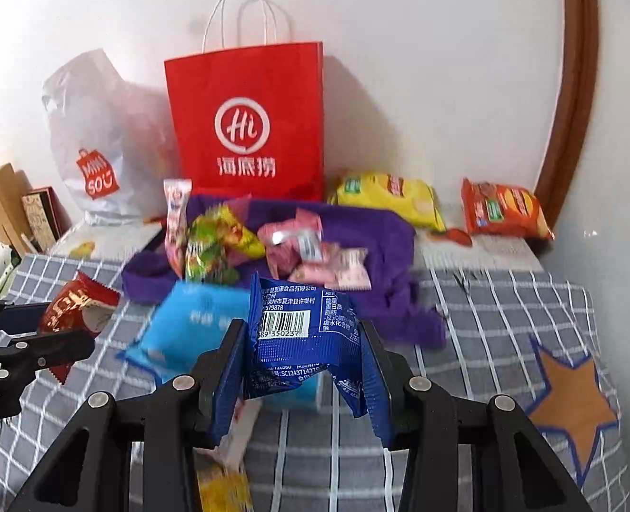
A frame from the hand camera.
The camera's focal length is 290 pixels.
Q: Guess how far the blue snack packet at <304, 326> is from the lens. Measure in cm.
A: 10.6 centimeters
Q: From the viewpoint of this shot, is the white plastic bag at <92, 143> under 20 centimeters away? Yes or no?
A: No
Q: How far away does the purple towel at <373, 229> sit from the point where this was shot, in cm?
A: 41.9 centimeters
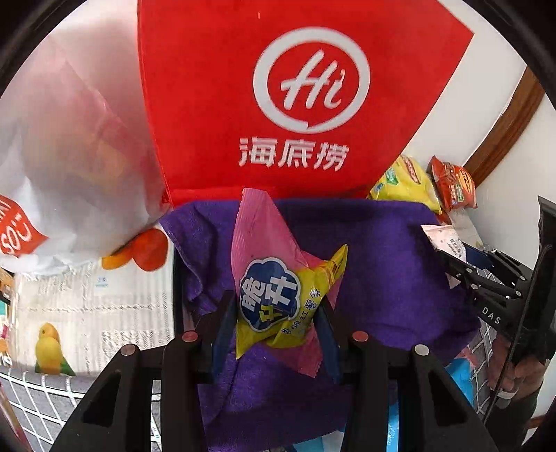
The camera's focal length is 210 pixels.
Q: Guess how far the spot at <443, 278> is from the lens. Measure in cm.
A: 21.9 centimeters
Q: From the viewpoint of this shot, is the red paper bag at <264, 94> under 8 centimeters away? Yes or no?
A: No
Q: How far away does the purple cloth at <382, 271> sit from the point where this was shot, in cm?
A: 21.9 centimeters
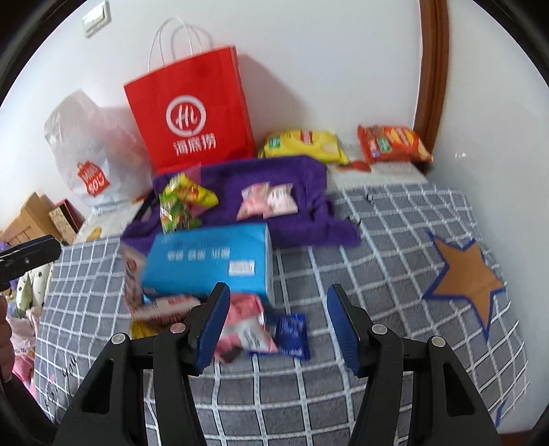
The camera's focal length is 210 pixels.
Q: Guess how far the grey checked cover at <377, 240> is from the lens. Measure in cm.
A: 27.6 centimeters
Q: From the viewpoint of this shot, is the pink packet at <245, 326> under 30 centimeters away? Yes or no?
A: Yes
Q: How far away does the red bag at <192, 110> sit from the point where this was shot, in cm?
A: 32.3 centimeters
